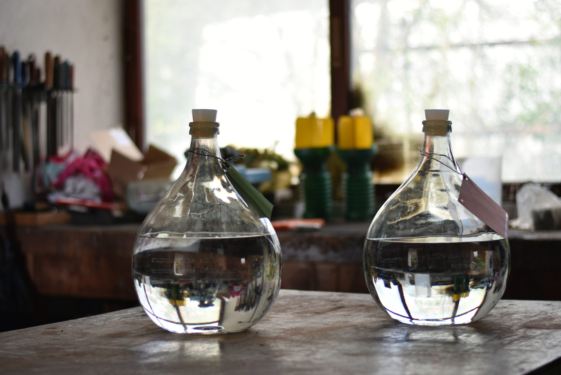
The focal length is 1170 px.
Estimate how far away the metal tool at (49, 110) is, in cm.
430.0
